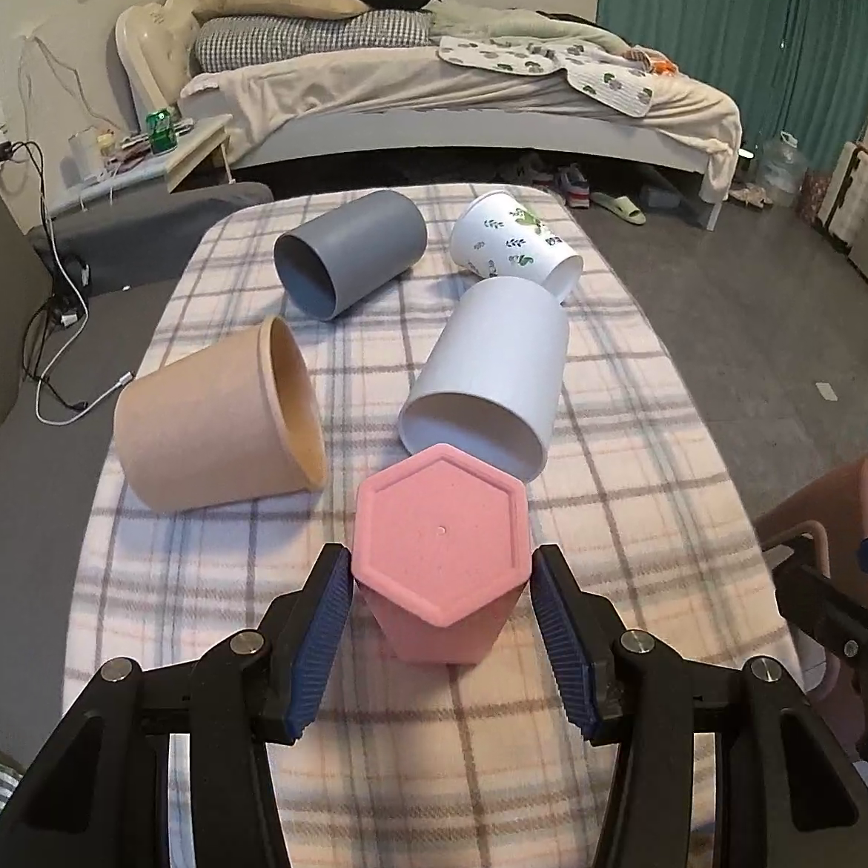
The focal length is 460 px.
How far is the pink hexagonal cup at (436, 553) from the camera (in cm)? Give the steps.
Actual size ≈ 4.5 cm
Endpoints: (353, 550), (530, 557)
Size in the image = sqrt((530 - 353)^2 + (557 - 550)^2) = 177 px
Distance from the camera = focal length * actual size / size in the image = 460 * 4.5 / 177 = 11.7 cm
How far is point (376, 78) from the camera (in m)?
1.058
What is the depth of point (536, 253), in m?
0.284
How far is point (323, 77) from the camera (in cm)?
103.4
